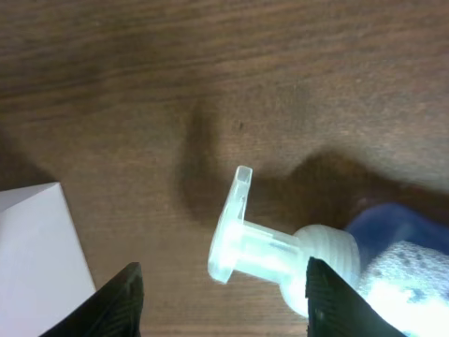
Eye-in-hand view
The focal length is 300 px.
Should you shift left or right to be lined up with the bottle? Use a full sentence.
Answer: For alignment with the bottle, the direction of travel is right.
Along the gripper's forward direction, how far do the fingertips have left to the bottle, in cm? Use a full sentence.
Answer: In the gripper's forward direction, the gap from the tips to the bottle measures 1.7 cm.
